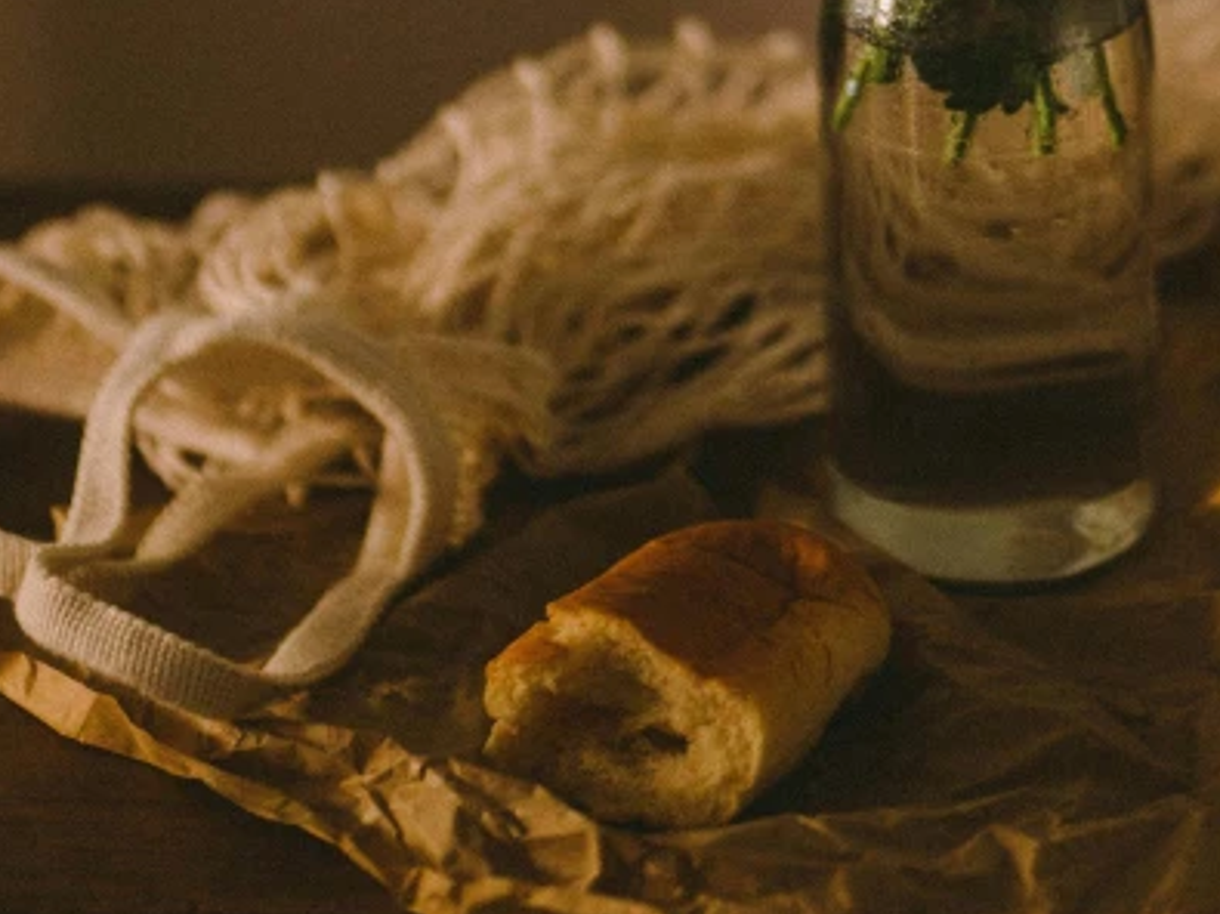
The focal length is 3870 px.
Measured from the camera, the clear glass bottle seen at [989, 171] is 927 mm away.
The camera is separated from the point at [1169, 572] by 961 mm.
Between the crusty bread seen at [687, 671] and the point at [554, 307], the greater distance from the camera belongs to the point at [554, 307].
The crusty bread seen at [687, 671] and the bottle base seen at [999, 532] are 119 mm apart.
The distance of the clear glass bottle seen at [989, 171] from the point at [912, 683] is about 122 mm.
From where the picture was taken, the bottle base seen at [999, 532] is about 957 mm away.
